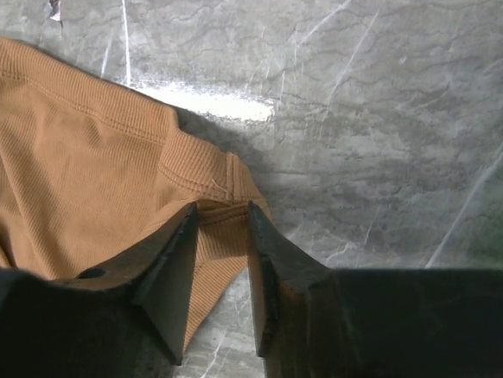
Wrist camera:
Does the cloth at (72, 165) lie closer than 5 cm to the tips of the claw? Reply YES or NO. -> NO
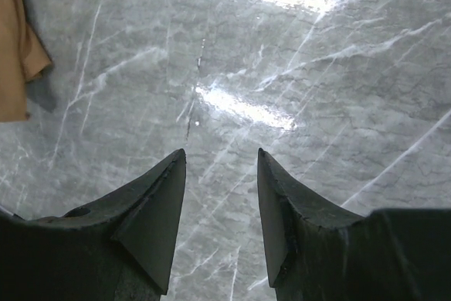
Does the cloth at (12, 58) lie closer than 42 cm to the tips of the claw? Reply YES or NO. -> YES
